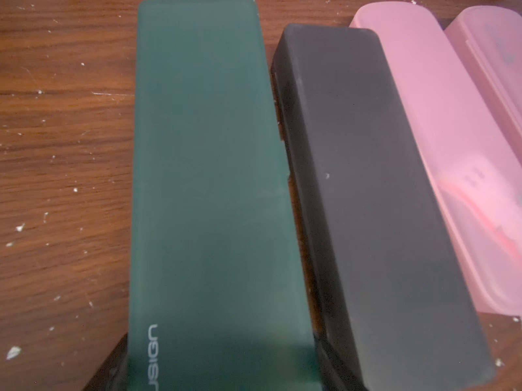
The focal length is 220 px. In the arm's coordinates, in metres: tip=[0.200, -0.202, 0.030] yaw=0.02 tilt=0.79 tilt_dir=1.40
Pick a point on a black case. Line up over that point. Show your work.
Black case: at (405, 334)
Going straight down, the gripper lands at: (235, 336)
Gap right in the picture ≈ 0.076 m
Gap up in the picture ≈ -0.001 m
Picture right, in the arm's axes = (cos(yaw), sin(yaw)) = (cos(0.02), sin(0.02)) = (1.000, 0.020)
Picture up, in the arm's axes = (-sin(yaw), cos(yaw)) = (-0.020, 1.000)
Move = gap right × picture right + gap up × picture up = 0.076 × (1.000, 0.020) + (-0.001) × (-0.020, 1.000) = (0.076, 0.001) m
Goal = tip + move = (0.200, -0.202) + (0.076, 0.001) = (0.276, -0.201) m
Distance to move = √(0.076² + 0.001²) = 0.076 m
Lined up before moving (within 0.02 m)? 0.076 ≥ 0.02, so no
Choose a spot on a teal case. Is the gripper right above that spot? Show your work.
Teal case: at (220, 331)
Going straight down, the gripper lands at: (235, 336)
Gap right in the picture ≈ -0.008 m
Gap up in the picture ≈ 0.003 m
Picture right, in the arm's axes = (cos(yaw), sin(yaw)) = (cos(0.02), sin(0.02)) = (1.000, 0.020)
Picture up, in the arm's axes = (-sin(yaw), cos(yaw)) = (-0.020, 1.000)
Move = gap right × picture right + gap up × picture up = -0.008 × (1.000, 0.020) + 0.003 × (-0.020, 1.000) = (-0.008, 0.003) m
Goal = tip + move = (0.200, -0.202) + (-0.008, 0.003) = (0.192, -0.199) m
Distance to move = √((-0.008)² + 0.003²) = 0.009 m
Lined up (within 0.02 m)? 0.009 < 0.02, so yes
